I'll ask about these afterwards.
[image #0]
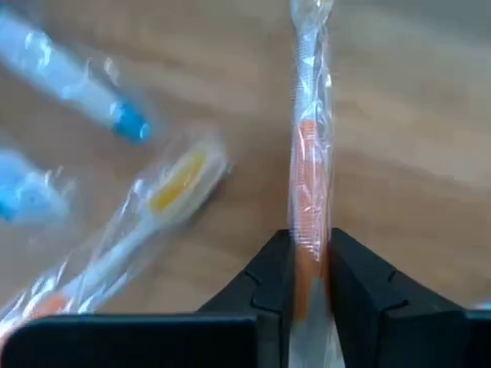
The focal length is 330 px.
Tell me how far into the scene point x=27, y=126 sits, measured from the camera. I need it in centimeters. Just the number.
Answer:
12.0
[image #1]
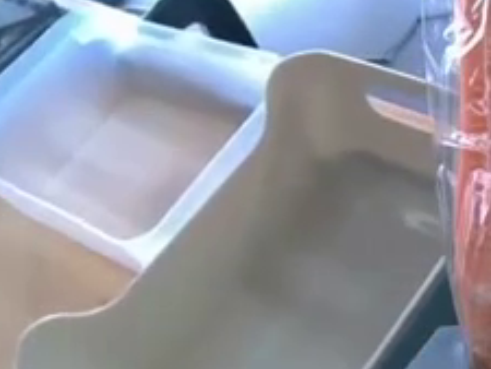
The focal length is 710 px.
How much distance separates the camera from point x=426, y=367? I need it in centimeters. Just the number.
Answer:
8.4
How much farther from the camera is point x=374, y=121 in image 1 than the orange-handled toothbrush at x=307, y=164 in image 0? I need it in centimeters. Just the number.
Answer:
25.0
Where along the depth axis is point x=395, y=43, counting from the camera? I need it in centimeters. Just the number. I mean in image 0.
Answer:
12.3
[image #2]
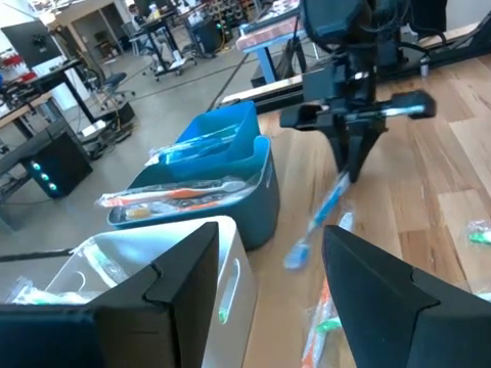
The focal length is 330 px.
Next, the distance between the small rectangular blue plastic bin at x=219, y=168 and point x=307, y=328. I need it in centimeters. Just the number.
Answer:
25.6
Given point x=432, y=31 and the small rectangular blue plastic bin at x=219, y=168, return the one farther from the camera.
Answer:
point x=432, y=31
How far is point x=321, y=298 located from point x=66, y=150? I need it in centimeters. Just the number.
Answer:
357.5
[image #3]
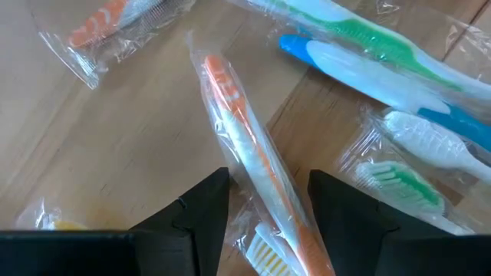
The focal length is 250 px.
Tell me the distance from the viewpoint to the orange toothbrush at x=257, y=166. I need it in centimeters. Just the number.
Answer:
9.9
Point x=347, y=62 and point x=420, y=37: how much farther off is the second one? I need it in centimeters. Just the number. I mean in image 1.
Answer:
144.0
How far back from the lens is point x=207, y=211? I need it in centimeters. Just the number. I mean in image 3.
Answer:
7.0
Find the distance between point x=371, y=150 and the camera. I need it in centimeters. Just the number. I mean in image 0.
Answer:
11.6
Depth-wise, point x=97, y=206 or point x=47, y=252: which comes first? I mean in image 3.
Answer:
point x=47, y=252
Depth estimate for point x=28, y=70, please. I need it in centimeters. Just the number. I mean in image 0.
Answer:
11.9
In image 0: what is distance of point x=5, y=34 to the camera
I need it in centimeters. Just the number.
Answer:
12.1
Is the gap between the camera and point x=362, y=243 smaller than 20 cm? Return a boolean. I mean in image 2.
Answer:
True
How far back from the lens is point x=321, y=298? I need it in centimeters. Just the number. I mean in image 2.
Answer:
29.8
